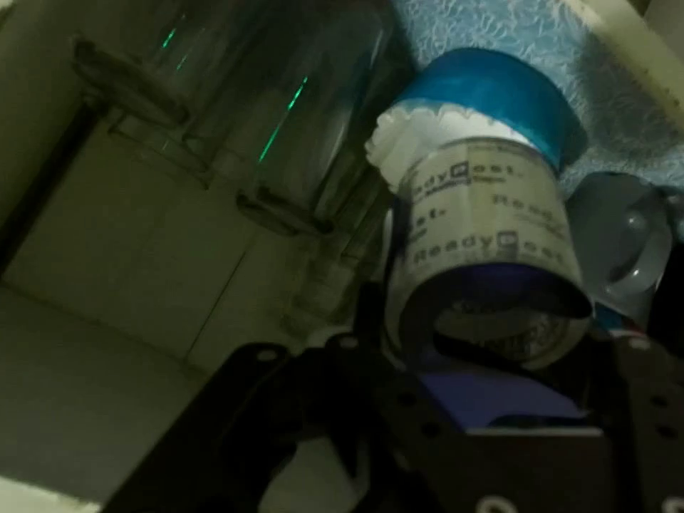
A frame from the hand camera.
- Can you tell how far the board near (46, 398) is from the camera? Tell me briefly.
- 9.4 in from the camera.
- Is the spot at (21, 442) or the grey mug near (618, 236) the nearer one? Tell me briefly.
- the spot at (21, 442)
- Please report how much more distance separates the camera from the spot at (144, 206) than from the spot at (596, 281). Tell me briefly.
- About 5.7 in further away.
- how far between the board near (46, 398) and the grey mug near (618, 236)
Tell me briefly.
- About 12.6 in, straight-line.
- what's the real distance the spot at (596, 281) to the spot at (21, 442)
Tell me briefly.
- Approximately 11.8 in.
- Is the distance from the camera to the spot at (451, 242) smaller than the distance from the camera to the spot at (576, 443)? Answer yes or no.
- no
